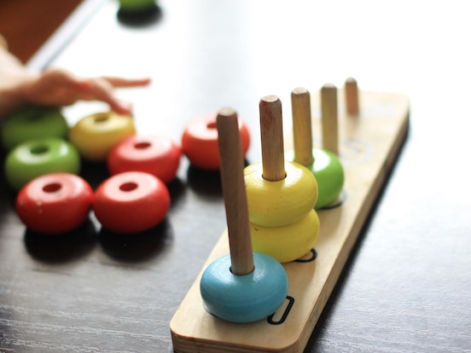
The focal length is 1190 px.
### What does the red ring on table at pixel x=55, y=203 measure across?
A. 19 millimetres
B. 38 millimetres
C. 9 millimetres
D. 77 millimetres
B. 38 millimetres

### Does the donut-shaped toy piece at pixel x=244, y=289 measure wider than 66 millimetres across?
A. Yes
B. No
B. No

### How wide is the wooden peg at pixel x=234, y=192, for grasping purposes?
8 millimetres

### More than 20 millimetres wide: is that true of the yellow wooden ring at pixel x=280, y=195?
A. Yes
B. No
A. Yes

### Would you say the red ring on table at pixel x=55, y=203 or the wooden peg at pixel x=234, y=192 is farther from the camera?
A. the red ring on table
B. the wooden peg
A. the red ring on table

